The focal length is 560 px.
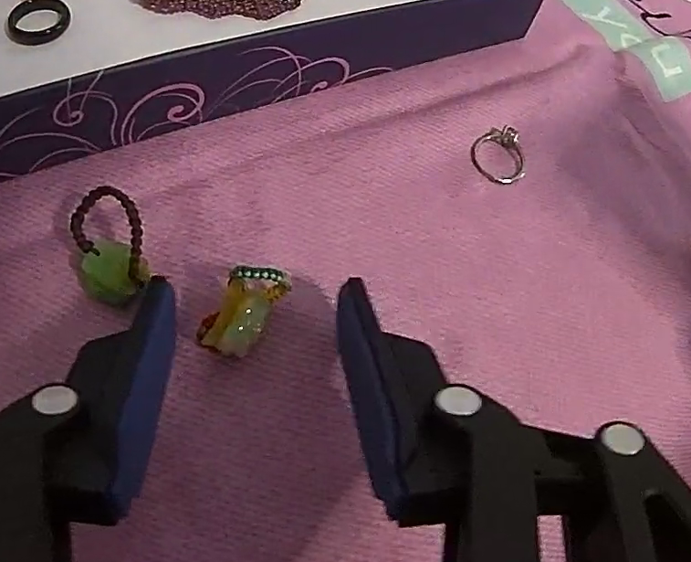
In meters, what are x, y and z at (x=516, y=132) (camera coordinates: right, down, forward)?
(0.059, -0.047, 0.179)

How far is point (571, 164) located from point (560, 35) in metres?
0.079

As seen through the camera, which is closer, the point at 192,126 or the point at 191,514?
the point at 191,514

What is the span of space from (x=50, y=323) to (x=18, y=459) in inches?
2.32

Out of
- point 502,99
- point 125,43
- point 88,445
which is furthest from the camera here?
point 502,99

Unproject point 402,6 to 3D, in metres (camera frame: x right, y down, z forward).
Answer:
(0.019, -0.079, 0.152)

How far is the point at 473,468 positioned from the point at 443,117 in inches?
5.16

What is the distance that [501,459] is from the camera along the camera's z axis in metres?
0.075

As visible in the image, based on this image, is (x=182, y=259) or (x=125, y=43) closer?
(x=182, y=259)

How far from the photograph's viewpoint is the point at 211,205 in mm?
142

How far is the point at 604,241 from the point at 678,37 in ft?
0.538

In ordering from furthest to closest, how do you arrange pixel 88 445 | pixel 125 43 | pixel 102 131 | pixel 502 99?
pixel 502 99 > pixel 125 43 > pixel 102 131 > pixel 88 445

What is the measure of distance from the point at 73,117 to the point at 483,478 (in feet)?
0.387

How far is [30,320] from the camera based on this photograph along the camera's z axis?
11.6cm

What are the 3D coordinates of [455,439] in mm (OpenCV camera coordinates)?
(17, 24, 82)

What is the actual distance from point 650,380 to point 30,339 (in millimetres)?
167

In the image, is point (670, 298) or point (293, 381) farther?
point (670, 298)

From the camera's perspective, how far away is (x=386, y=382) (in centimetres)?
9.2

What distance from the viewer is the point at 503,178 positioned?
17.1cm

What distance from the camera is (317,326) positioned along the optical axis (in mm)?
135

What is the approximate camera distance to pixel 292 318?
134 mm

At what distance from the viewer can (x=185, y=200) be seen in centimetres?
14.1

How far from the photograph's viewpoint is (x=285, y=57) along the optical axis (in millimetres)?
144
